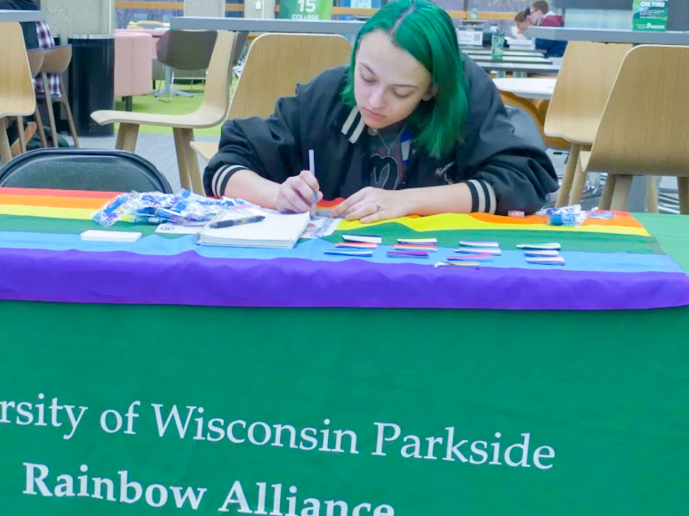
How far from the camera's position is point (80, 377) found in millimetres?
1404

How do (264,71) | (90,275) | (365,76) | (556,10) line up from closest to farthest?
1. (90,275)
2. (365,76)
3. (264,71)
4. (556,10)

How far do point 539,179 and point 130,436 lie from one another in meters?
0.88

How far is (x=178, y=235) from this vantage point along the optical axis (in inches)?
60.8

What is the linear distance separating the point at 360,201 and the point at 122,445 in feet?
1.80

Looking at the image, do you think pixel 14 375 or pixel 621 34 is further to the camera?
pixel 621 34

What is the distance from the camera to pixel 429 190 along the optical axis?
71.7 inches

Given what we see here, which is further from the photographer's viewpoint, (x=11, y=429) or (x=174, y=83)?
(x=174, y=83)

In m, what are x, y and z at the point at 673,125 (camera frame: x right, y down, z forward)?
(1.03, -0.41, 3.51)

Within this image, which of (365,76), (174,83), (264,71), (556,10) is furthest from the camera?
(174,83)

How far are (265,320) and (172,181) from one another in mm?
5045

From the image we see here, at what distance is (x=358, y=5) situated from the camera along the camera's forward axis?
5.93m

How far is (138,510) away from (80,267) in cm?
32

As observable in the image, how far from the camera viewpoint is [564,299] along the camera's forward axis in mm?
1350

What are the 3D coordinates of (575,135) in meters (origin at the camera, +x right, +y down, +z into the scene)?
(0.95, -0.50, 4.60)

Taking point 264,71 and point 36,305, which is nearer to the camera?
point 36,305

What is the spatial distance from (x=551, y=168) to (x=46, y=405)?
0.99 metres

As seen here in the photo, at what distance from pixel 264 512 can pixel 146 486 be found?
154 mm

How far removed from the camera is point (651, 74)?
348 cm

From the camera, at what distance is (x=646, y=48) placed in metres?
3.45

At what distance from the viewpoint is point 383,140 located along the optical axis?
2.02 meters

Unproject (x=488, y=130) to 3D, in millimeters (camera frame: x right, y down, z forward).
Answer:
(251, -223, 1956)

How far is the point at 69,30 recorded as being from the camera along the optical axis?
8.47m
